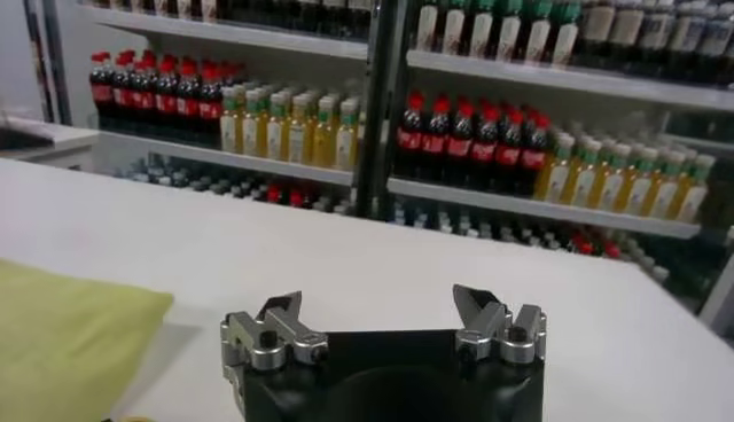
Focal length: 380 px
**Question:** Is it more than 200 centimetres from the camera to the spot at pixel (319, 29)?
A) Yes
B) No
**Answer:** B

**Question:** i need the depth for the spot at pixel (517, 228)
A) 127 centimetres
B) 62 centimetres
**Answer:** A

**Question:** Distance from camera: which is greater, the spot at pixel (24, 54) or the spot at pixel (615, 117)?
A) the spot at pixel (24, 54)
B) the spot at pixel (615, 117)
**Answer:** A

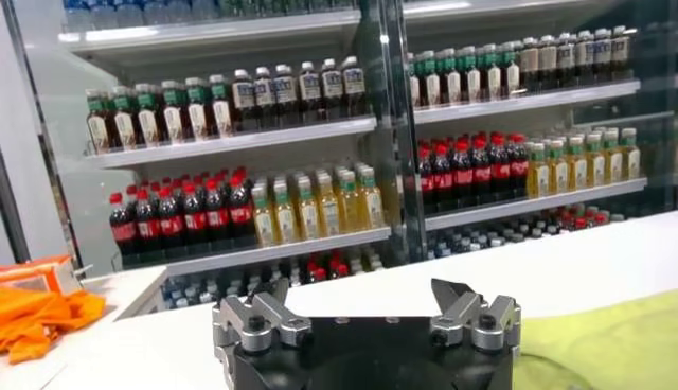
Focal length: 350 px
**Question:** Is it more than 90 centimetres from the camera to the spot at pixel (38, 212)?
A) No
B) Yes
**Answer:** B

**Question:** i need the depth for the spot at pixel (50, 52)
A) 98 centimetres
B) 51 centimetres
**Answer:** A

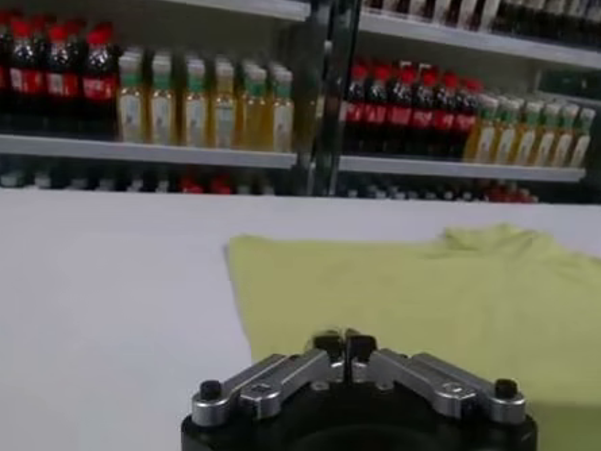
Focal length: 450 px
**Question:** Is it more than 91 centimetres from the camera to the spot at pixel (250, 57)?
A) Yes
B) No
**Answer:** A

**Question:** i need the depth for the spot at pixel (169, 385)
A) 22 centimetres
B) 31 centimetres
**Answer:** B

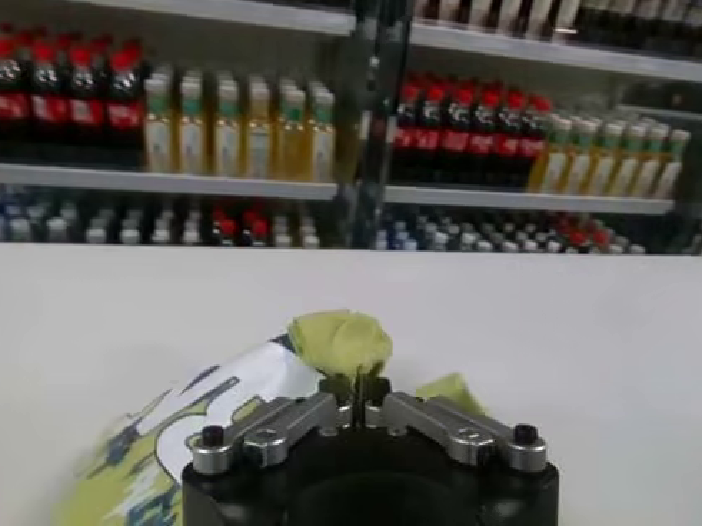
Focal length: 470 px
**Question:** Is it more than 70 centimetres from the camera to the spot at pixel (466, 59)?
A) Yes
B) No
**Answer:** A

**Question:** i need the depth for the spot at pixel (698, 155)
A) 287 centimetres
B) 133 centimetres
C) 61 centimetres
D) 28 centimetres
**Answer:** B

